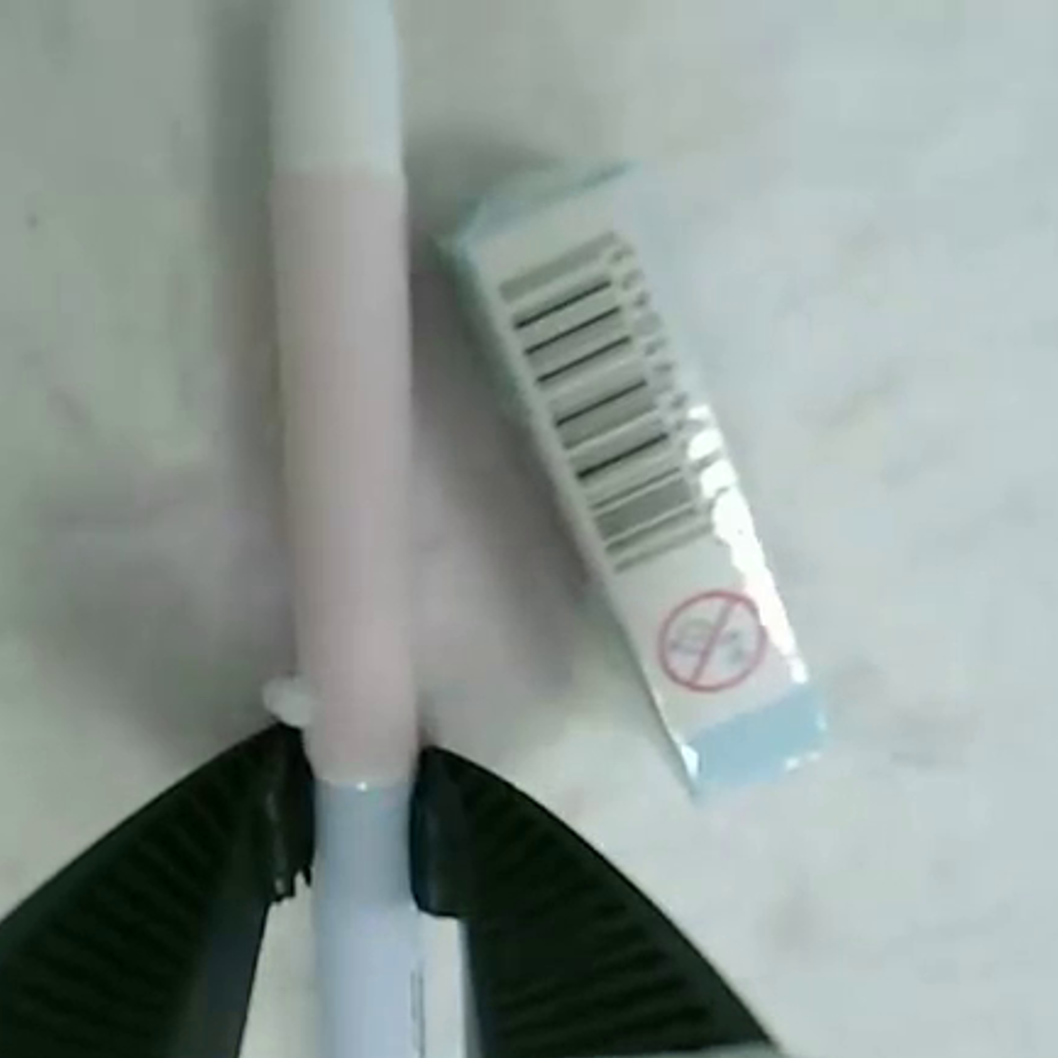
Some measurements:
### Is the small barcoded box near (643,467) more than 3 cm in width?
No.

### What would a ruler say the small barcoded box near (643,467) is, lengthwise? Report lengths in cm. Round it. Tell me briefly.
Lengthwise, the small barcoded box near (643,467) comes in at around 6 cm.

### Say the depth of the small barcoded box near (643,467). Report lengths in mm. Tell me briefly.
The distance from the camera to the small barcoded box near (643,467) is 98 mm.

